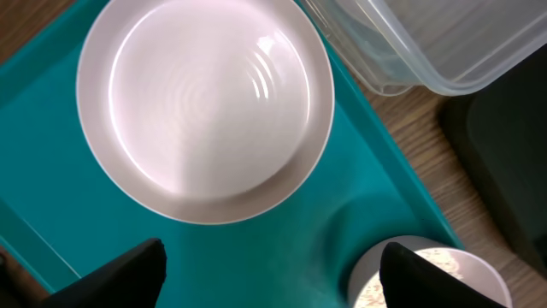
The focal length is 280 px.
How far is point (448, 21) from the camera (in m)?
0.213
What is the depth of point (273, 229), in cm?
24.3
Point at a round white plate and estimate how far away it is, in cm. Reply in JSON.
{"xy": [205, 111], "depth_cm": 21.2}
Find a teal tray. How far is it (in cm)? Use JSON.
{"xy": [51, 179], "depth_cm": 23.8}
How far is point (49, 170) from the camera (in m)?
0.237
